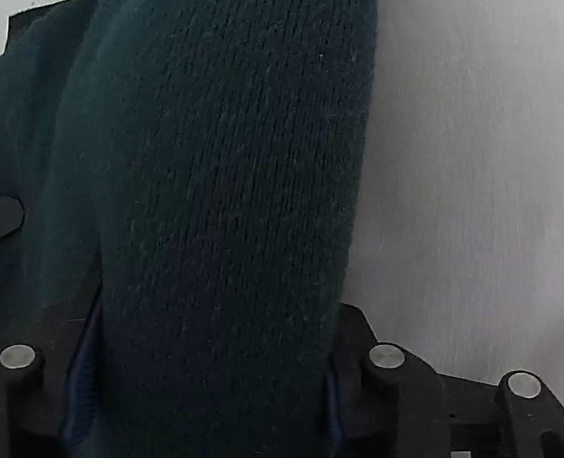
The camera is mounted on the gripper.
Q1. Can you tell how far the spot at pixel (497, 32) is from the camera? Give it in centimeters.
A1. 11.1 centimeters.

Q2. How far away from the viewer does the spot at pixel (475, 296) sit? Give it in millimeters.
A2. 109 millimeters.

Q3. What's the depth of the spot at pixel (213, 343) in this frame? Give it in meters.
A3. 0.082 meters.

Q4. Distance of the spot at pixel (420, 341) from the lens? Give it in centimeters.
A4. 11.5 centimeters.

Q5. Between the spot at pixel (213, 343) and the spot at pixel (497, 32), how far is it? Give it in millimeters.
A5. 104 millimeters.

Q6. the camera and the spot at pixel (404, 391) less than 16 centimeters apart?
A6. Yes.

